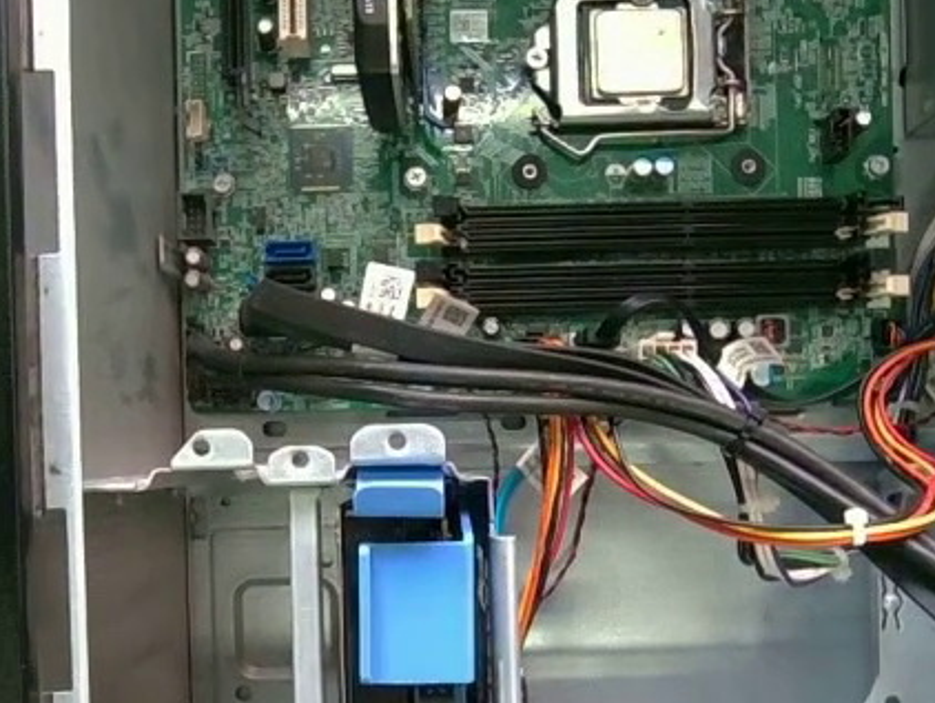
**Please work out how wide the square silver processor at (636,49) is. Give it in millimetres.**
33mm.

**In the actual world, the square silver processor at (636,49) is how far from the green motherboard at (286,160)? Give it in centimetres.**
12.4cm.

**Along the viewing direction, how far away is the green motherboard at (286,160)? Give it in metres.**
0.302m.

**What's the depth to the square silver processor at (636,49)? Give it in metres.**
0.294m.

